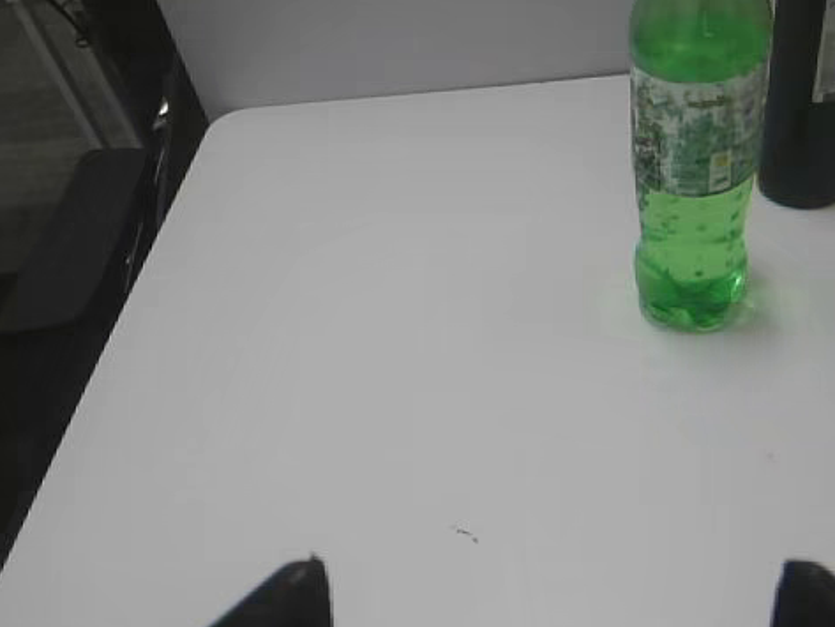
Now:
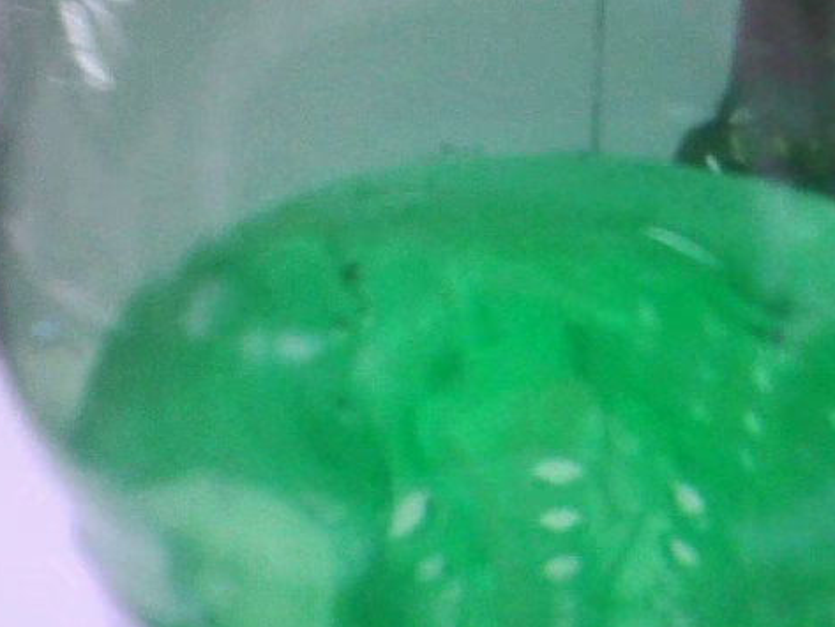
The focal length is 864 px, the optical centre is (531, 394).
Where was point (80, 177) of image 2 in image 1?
out of view
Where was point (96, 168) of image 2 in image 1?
out of view
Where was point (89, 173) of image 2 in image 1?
out of view
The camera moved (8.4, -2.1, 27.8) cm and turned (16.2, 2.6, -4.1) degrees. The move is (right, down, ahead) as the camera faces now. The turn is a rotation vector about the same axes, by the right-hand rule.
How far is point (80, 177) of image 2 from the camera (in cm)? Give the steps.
In image 1: out of view, so can't triangulate
Depth ~ 30.9 cm
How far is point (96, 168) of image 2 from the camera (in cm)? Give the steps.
In image 1: out of view, so can't triangulate
Depth ~ 30.9 cm
